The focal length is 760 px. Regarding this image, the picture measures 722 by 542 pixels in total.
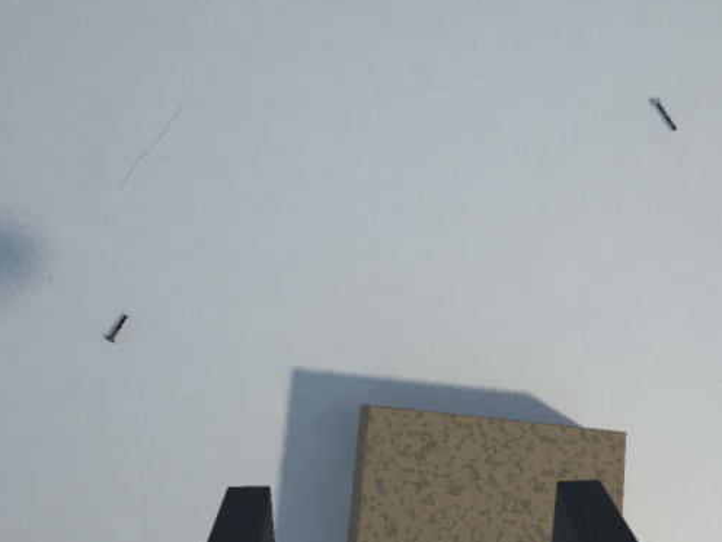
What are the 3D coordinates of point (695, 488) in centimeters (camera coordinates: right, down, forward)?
(20.1, 13.1, 45.9)

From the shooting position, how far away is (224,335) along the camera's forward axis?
0.455m

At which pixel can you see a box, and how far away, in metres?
(463, 520), 0.385 metres

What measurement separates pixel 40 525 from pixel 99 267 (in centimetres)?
15.2

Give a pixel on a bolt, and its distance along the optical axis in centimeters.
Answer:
[117, 330], 44.7 centimeters

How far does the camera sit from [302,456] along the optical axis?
1.464ft

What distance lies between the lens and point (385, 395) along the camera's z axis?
45.6 centimetres

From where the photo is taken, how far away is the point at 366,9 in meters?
0.495

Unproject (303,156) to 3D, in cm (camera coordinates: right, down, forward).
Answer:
(-3.6, -7.1, 47.6)

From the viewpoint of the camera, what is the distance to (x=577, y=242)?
47.9 cm

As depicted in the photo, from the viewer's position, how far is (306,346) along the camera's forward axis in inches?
18.00

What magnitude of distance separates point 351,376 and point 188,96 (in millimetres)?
202

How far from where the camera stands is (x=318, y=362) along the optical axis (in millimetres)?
456

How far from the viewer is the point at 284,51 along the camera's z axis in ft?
1.596
